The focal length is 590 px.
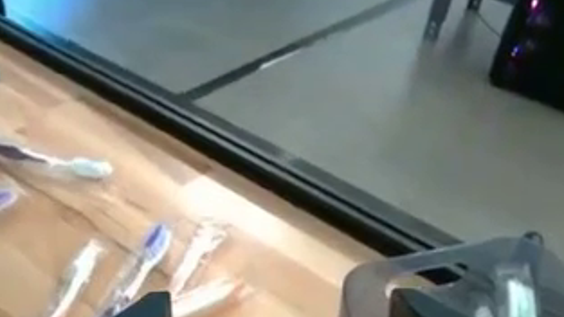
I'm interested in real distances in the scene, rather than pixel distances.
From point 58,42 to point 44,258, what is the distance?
0.317m

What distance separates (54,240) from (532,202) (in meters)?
1.927

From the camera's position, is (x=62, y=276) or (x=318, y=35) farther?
(x=318, y=35)

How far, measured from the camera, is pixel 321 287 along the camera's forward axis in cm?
40.9

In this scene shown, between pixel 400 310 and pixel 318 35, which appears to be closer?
pixel 400 310

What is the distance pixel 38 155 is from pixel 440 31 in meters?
2.920

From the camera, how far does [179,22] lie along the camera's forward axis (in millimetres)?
2846

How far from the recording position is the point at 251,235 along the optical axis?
0.445m

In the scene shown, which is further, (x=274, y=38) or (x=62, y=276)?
(x=274, y=38)

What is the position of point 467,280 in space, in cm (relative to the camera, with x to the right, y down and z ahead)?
(10.9, 7.2, 34.9)

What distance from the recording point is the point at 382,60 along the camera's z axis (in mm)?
2800

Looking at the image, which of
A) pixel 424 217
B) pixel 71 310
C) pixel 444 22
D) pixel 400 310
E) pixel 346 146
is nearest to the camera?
pixel 400 310

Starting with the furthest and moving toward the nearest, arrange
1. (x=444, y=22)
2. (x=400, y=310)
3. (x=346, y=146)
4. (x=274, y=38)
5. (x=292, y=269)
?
(x=444, y=22)
(x=274, y=38)
(x=346, y=146)
(x=292, y=269)
(x=400, y=310)

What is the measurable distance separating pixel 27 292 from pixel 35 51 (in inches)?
13.53

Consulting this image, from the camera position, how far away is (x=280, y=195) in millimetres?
487

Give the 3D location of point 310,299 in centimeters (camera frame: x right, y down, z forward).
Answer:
(1.9, 9.7, 39.8)

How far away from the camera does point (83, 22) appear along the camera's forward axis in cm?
273.1

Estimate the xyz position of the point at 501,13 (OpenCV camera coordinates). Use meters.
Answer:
(1.143, -0.750, 3.257)

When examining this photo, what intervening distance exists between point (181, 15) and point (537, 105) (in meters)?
1.686

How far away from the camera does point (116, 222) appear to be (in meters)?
0.434

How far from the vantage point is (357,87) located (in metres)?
2.556

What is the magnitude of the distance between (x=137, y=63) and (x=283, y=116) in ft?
2.226

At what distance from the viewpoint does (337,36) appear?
2.962m
